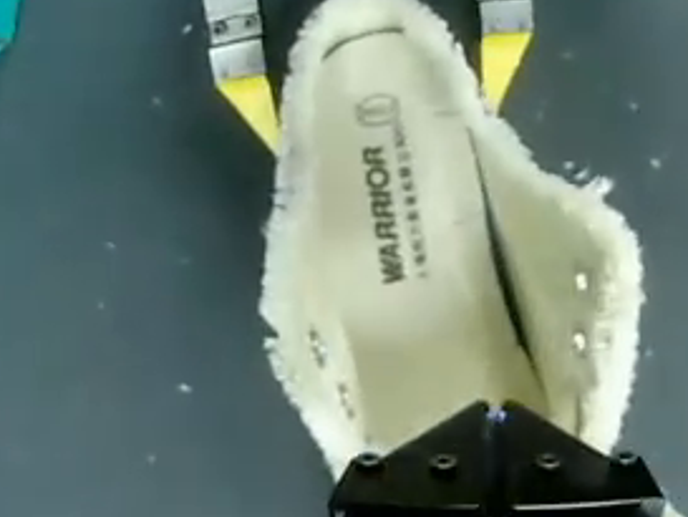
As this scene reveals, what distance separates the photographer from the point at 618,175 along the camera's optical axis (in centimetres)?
20.9

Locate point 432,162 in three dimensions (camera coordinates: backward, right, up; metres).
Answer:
(-0.191, 0.032, 0.035)

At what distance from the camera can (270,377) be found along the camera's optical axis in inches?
8.85

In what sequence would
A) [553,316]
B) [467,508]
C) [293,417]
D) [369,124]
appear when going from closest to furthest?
[467,508], [553,316], [369,124], [293,417]

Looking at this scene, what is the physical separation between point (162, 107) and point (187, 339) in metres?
0.104

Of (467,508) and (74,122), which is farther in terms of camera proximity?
(74,122)

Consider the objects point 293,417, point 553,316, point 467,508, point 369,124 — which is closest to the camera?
point 467,508

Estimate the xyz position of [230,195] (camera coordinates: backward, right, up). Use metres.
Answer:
(-0.228, -0.050, 0.026)

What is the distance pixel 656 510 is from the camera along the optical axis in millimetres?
66

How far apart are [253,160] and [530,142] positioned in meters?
0.120

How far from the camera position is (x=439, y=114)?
18.8 cm

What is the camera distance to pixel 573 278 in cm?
13.1

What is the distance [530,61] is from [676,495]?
22.1cm

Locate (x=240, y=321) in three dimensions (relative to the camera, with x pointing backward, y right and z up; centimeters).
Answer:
(-22.7, -4.5, -2.7)

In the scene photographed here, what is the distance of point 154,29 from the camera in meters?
0.235

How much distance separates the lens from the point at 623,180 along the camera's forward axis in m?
0.209

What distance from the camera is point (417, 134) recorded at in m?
0.192

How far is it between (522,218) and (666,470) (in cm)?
15.8

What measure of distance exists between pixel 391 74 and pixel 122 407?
0.191 metres

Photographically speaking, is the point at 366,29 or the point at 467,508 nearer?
the point at 467,508

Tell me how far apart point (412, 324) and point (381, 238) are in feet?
0.110

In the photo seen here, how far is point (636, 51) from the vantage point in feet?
0.685

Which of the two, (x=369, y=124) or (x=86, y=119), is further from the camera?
(x=86, y=119)
